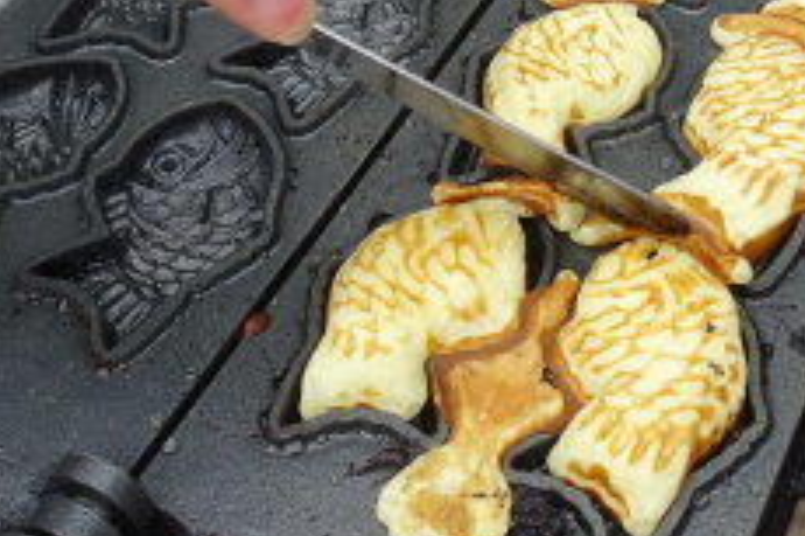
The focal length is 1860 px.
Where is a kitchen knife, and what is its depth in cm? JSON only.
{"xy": [467, 117], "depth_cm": 49.4}
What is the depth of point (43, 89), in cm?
55.7
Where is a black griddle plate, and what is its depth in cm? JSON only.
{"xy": [208, 117], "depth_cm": 54.8}
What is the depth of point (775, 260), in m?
0.51
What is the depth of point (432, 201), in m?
0.52
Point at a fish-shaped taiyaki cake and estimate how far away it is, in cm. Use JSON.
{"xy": [645, 380], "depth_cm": 47.7}
